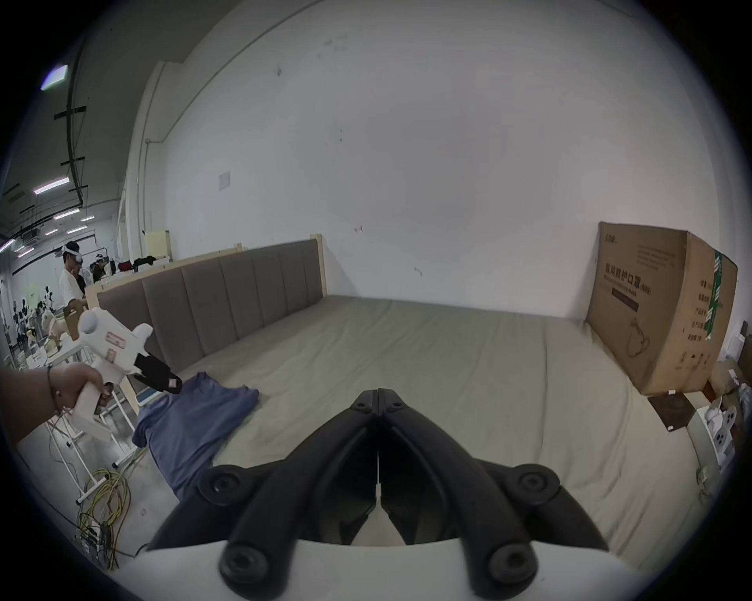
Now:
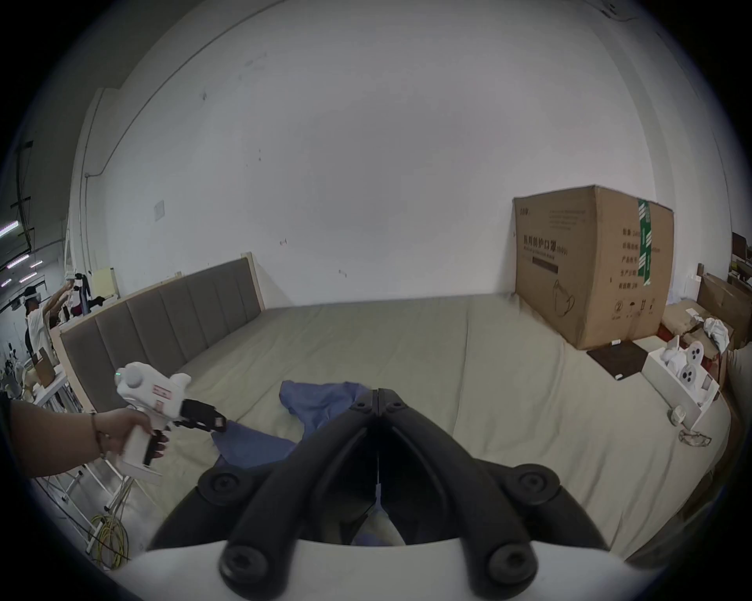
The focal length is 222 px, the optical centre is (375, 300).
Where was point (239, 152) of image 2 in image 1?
[318, 130]
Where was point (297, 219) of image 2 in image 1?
[377, 207]
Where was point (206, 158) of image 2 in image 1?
[280, 133]
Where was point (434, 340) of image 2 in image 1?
[515, 362]
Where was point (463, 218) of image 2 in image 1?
[550, 235]
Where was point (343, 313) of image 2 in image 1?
[415, 314]
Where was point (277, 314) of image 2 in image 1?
[341, 302]
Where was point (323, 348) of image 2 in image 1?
[398, 351]
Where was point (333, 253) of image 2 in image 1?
[411, 248]
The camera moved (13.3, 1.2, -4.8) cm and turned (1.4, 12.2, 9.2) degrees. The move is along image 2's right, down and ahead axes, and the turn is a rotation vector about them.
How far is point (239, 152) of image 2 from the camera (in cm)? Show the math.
Same point in image 1: (318, 130)
Lens distortion: too large to triangulate
Estimated depth ≈ 103.5 cm
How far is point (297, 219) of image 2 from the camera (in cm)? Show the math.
Same point in image 1: (377, 207)
Lens distortion: too large to triangulate
Estimated depth ≈ 113.8 cm
